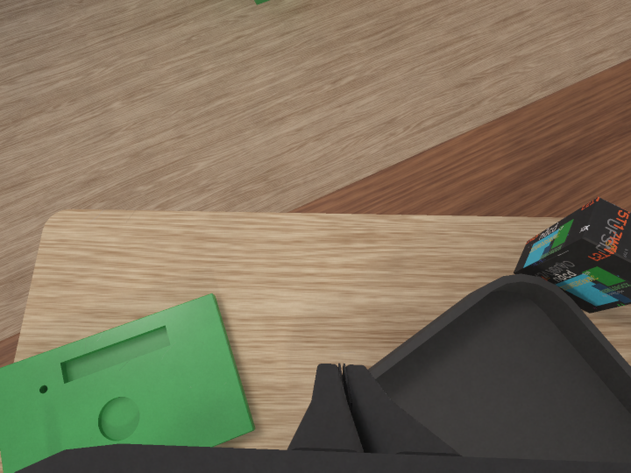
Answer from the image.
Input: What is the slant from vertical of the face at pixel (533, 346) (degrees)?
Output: 90°
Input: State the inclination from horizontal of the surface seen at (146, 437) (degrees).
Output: 0°
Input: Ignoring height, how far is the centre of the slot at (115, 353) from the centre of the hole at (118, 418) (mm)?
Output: 36 mm
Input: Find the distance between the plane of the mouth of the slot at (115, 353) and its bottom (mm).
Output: 5 mm
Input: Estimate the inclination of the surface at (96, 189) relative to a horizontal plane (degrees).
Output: 0°
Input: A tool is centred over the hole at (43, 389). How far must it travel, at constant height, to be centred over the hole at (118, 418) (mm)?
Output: 48 mm
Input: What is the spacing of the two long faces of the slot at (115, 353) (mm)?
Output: 12 mm
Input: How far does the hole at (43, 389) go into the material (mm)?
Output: 5 mm
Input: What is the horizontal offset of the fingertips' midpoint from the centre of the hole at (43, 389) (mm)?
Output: 161 mm
